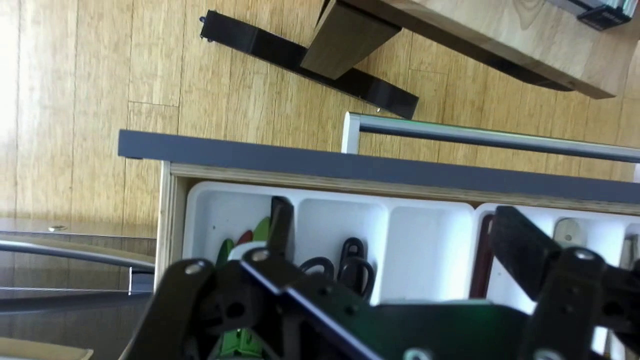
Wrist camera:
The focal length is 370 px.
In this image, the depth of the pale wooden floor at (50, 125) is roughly 102.6 cm.
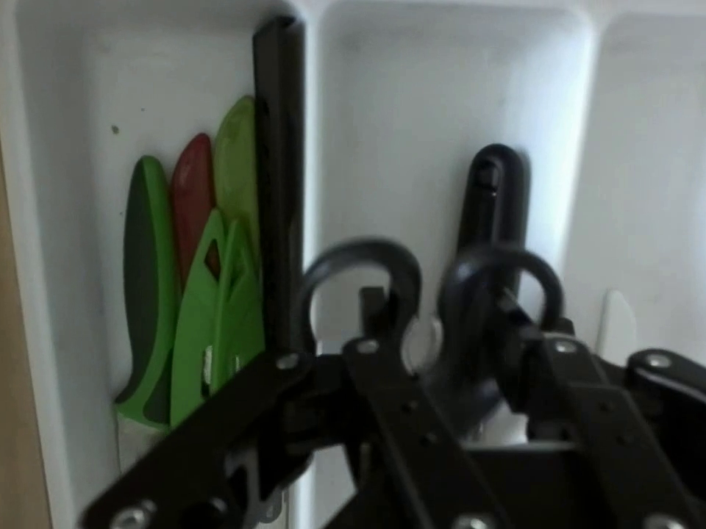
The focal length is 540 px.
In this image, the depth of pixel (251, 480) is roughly 10.0 cm.
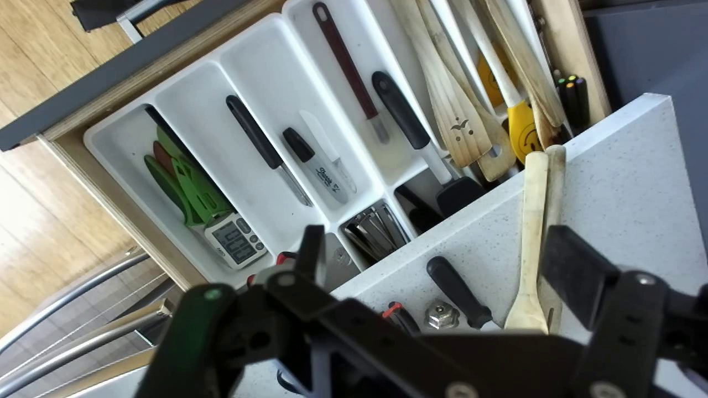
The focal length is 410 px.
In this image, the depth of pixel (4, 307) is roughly 135.1 cm.
